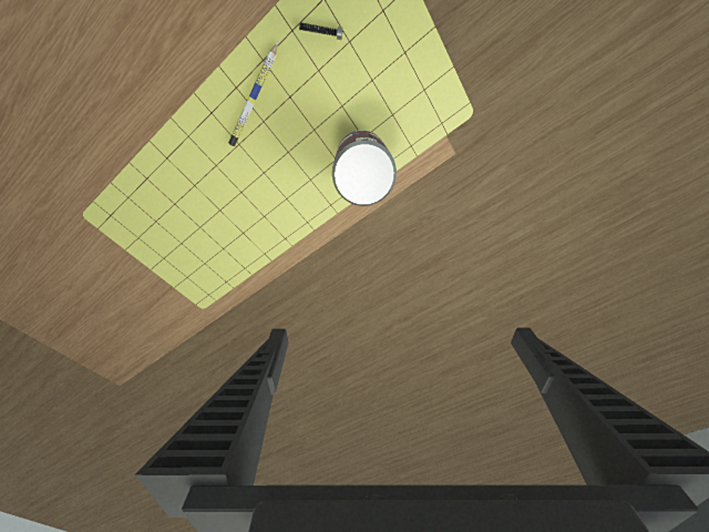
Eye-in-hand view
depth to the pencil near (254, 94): 37.1 cm
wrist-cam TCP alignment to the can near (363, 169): 1.2 cm to the left, then 2.8 cm up
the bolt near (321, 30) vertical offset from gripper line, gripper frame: 16.4 cm up
